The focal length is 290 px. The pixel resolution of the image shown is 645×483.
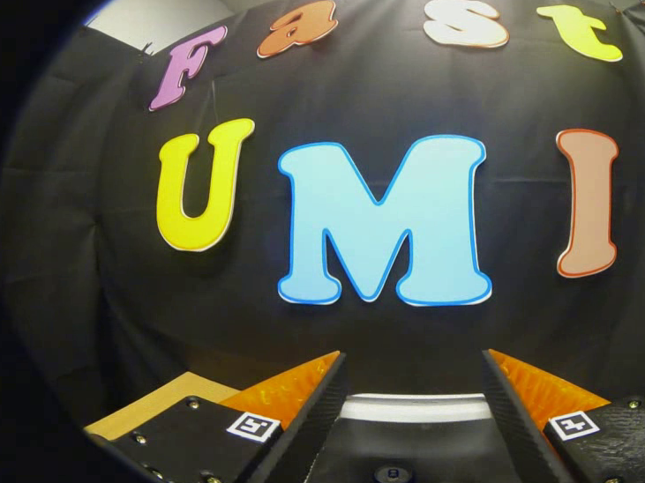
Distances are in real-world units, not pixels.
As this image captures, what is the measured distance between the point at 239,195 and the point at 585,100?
2.249ft

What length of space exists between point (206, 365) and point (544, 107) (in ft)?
3.29

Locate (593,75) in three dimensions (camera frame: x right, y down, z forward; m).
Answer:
(0.487, -0.394, 0.259)

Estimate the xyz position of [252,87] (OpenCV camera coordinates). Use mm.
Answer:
(-185, -370, 526)

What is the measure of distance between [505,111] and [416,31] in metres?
0.28

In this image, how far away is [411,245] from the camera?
15.19 inches

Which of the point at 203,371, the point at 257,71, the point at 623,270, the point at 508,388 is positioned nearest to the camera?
the point at 508,388

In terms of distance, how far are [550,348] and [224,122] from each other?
840 mm

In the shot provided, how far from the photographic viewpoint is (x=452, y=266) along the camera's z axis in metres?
0.37

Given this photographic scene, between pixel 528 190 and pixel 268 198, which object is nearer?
pixel 528 190

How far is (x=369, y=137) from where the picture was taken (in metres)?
0.42

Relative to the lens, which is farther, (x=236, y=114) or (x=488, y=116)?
(x=236, y=114)

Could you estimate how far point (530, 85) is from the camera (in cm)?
32.0

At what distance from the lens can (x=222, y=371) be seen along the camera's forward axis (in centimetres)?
62.8

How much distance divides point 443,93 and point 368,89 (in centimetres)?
13.2

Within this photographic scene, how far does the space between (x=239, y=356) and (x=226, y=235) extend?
0.30m

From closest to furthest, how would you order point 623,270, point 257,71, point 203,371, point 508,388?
point 508,388
point 623,270
point 257,71
point 203,371

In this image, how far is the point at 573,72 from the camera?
0.914 feet

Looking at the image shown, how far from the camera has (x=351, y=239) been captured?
1.380 ft

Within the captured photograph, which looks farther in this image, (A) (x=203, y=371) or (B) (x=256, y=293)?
(A) (x=203, y=371)

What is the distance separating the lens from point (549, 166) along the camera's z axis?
31.9 centimetres

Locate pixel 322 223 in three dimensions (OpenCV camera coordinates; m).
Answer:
(-0.001, -0.031, 0.439)

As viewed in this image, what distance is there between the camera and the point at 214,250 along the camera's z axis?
0.55 metres
